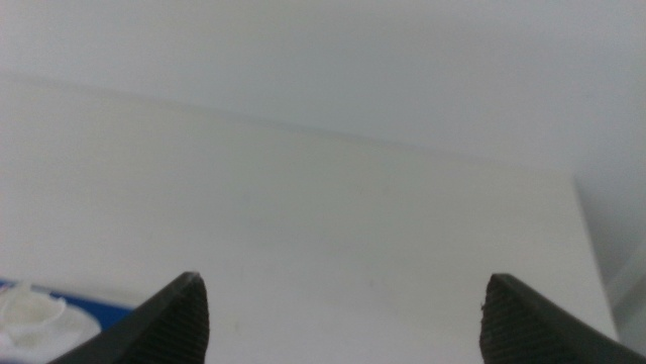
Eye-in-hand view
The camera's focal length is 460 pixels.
- Distance of the spot at pixel column 529, row 62 from the lens? Measure in inches. Digits only.
= 20.3
- How much more remote from the camera is the spot at pixel column 118, row 96 than the spot at pixel column 446, row 213? Measure in inches. Digits only.
= 4.5
- How much extra depth does the spot at pixel column 356, row 76 have over the spot at pixel column 292, row 290? Measure in inches. Digits only.
= 5.0
- How far off is the spot at pixel column 529, row 62 from the spot at pixel column 446, row 213? Measure in inches. Digits only.
= 7.6
